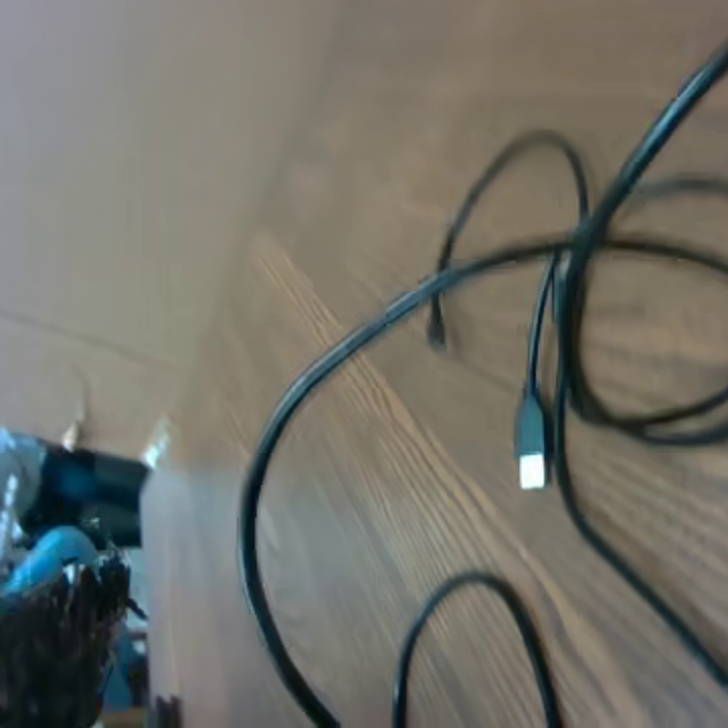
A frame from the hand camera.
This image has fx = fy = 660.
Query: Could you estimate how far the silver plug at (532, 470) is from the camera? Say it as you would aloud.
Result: Thirty centimetres.
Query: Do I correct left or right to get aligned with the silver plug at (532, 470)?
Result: Right.
